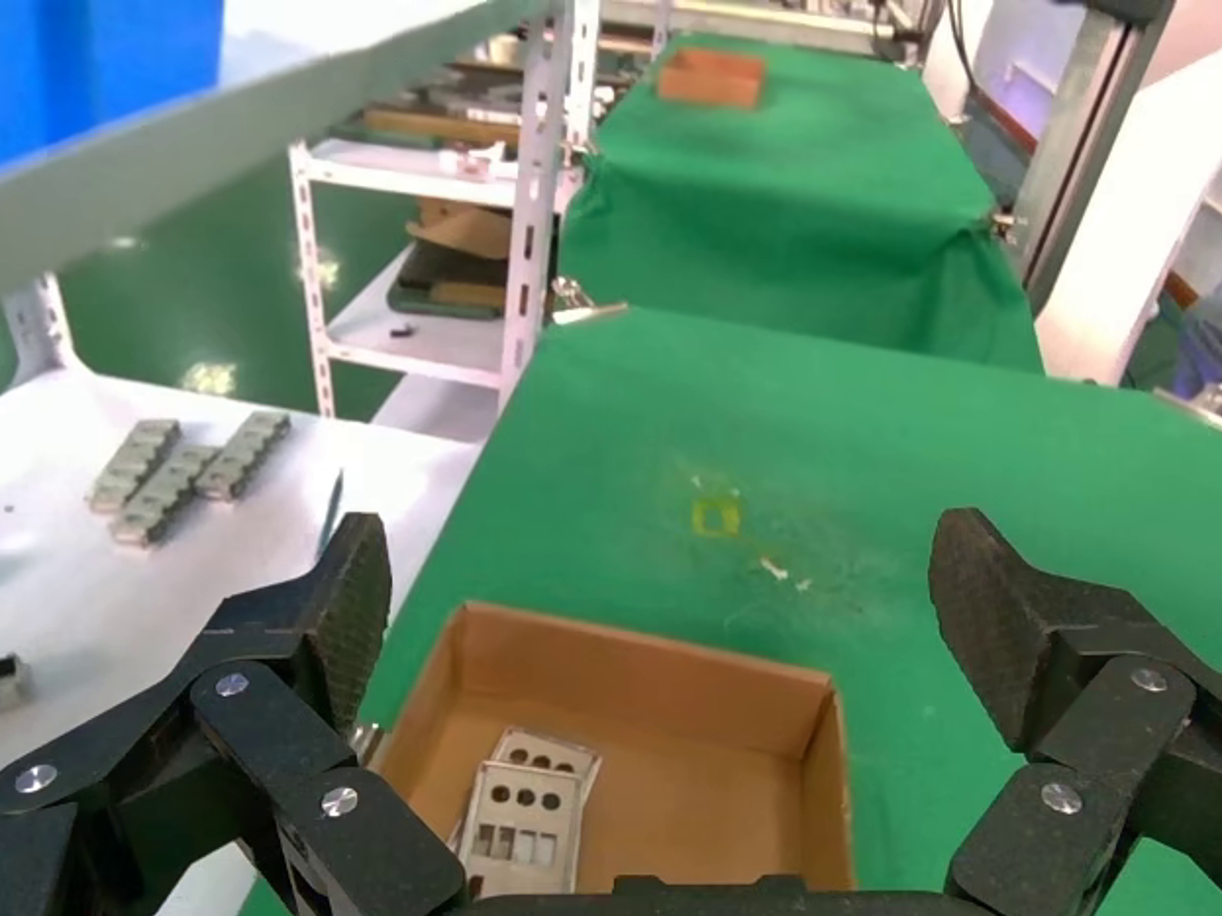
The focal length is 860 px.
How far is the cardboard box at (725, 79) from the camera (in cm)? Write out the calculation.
Actual size ≈ 17.8 cm
Endpoints: (662, 70), (761, 85)
Size in pixels = sqrt((761 - 662)^2 + (85 - 70)^2) = 100 px
Depth = focal length * actual size / size in pixels = 860 * 17.8 / 100 = 153.1 cm
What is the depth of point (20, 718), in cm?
51.3
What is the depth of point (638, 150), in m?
1.215
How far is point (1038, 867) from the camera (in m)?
0.075
